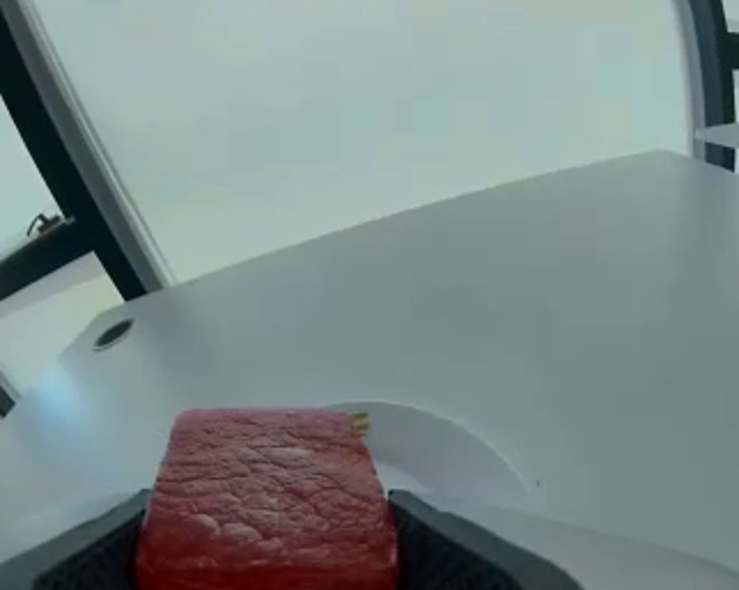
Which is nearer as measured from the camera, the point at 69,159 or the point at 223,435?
the point at 223,435

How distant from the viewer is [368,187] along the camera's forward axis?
2.580 feet

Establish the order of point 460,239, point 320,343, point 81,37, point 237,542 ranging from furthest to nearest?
point 81,37 → point 460,239 → point 320,343 → point 237,542

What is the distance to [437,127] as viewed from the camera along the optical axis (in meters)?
0.749

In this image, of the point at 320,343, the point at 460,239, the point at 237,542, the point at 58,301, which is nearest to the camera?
the point at 237,542

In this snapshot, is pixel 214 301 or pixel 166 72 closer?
pixel 214 301

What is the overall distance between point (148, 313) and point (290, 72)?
0.564 meters

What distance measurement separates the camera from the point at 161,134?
640mm

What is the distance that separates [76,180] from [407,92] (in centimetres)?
73.7

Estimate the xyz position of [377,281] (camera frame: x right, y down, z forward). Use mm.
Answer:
(8, -13, 333)

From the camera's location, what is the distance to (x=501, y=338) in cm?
23.3

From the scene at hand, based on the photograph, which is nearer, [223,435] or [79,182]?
[223,435]

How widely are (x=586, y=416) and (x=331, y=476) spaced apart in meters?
0.150

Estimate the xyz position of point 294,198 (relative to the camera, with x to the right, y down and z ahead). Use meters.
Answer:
(-0.163, -0.222, 0.768)

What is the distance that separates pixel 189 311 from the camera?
1.224ft

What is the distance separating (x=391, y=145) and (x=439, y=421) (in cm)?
69.9

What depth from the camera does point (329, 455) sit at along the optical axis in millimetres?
88

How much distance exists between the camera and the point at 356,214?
0.812m

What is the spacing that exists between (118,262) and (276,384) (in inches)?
28.25

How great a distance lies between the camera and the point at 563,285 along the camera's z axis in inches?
10.45

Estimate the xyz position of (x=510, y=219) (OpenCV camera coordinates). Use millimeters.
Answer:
(155, -82, 383)

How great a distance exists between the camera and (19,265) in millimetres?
627

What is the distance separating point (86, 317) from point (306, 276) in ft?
2.769
